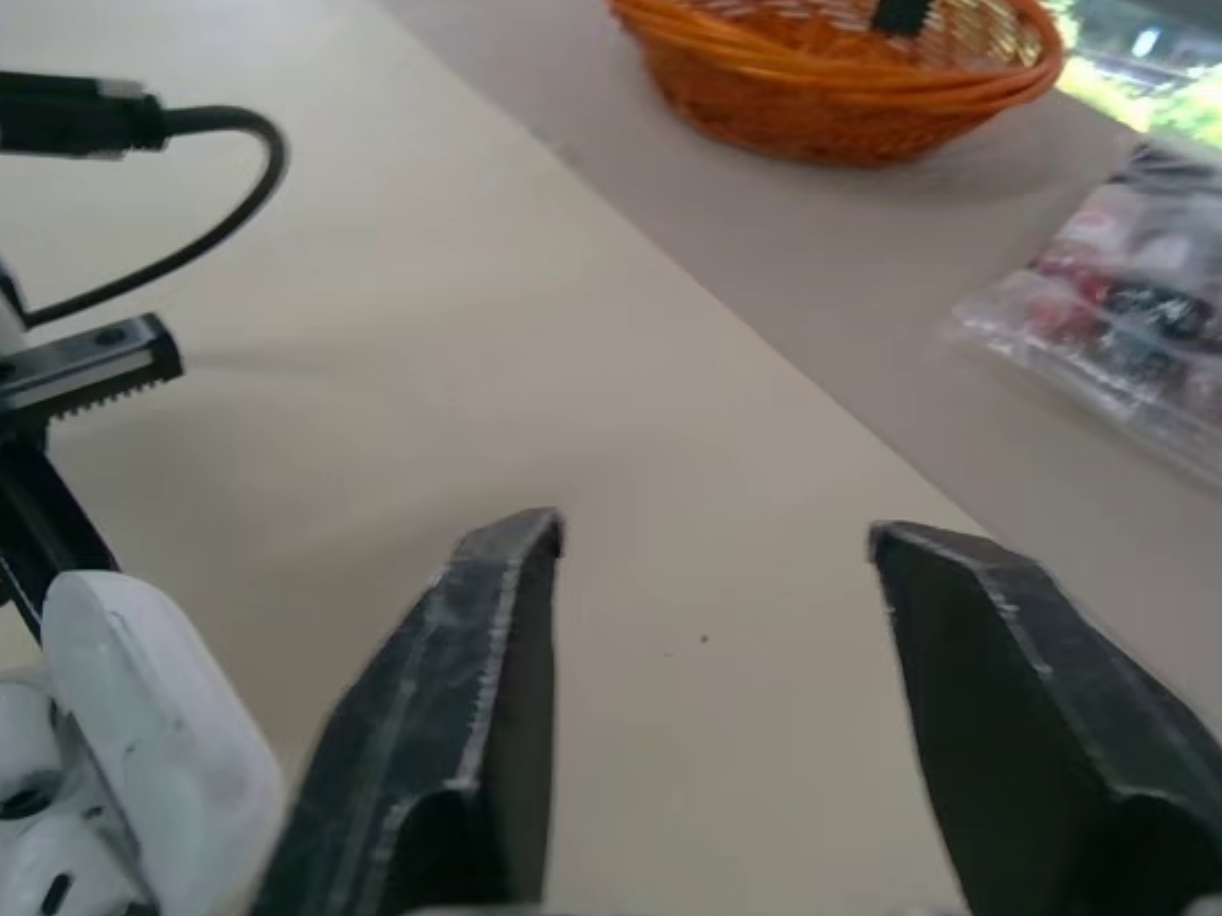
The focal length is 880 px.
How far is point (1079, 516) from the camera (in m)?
0.316
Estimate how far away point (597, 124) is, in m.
0.469
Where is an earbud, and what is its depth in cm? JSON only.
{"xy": [1, 743], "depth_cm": 10.8}
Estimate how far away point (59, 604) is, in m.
0.115
